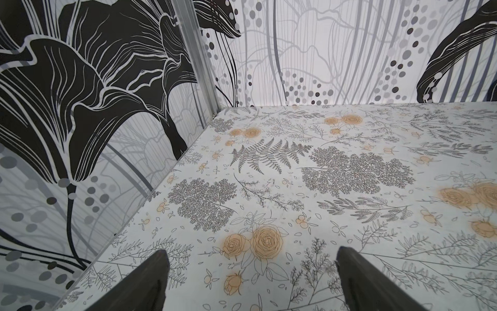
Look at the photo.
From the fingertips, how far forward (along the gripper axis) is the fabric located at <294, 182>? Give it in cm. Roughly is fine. 17 centimeters.
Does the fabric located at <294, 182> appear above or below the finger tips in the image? Above.
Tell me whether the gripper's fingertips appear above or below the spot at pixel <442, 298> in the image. Above.
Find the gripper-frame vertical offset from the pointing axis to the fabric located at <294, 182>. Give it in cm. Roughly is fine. Down: 7 centimeters.
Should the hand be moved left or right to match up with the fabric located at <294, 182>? Right.
